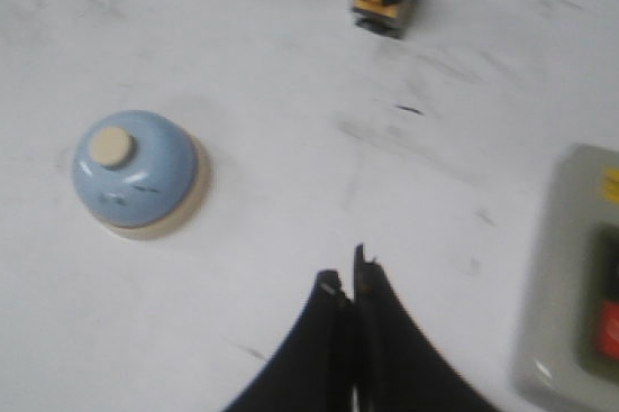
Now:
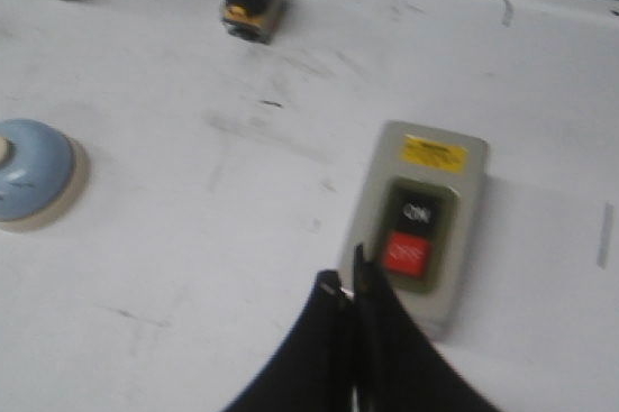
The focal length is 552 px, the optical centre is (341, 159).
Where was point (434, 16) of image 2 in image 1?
[594, 14]
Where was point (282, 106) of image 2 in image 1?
[422, 113]
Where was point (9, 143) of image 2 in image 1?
[132, 139]
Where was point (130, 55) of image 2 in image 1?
[249, 46]
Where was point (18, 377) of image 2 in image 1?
[135, 409]
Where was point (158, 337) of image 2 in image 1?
hidden
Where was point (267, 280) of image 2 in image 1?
hidden
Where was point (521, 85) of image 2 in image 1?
out of view
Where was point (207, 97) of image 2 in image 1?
[335, 97]
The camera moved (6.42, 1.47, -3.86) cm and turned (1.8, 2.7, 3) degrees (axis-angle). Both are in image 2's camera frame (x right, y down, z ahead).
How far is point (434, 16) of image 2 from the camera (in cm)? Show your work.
Match in image 1: (594, 14)
Lens distortion: small
Corrected for the turn = (594, 14) rotated by (-1.8, -2.7, -3) degrees = (554, 23)
Shift in x = 554 − 434 = 120 px
Pixels from centre = 554 − 341 = 213 px
Depth = (focal length × move right − pixels from centre × move ahead) ÷ shift = (552 × 6.42 − 213 × (-3.86)) ÷ 120 = (3543.84 − (-822.18)) ÷ 120 = 4366.02 ÷ 120 = 36.4 cm
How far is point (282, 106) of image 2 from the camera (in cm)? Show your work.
Match in image 1: (422, 113)
Lens distortion: small
Corrected for the turn = (422, 113) rotated by (-1.8, -2.7, -3) degrees = (393, 127)
Shift in x = 393 − 282 = 111 px
Pixels from centre = 393 − 341 = 52 px
Depth = (focal length × move right − pixels from centre × move ahead) ÷ shift = (552 × 6.42 − 52 × (-3.86)) ÷ 111 = (3543.84 − (-200.72)) ÷ 111 = 3744.56 ÷ 111 = 33.7 cm
